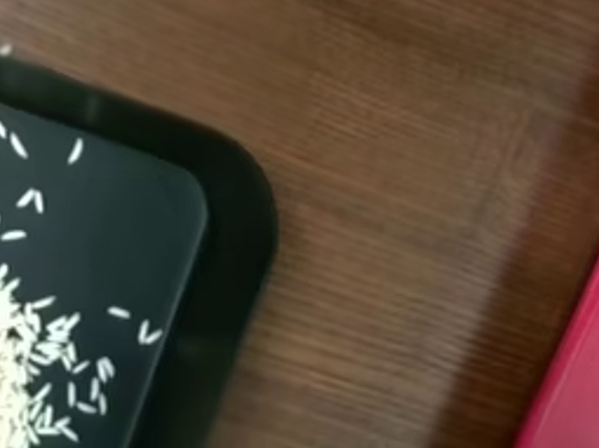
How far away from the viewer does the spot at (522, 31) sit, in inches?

The camera is 9 inches from the spot at (522, 31).

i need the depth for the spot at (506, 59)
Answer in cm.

The camera is 23 centimeters from the spot at (506, 59).

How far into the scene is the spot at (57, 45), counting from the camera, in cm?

Around 20 centimeters.

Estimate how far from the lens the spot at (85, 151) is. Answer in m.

Estimated at 0.20 meters.

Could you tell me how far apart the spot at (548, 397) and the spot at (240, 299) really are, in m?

Roughly 0.10 meters.

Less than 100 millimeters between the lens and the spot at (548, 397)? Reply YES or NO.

NO

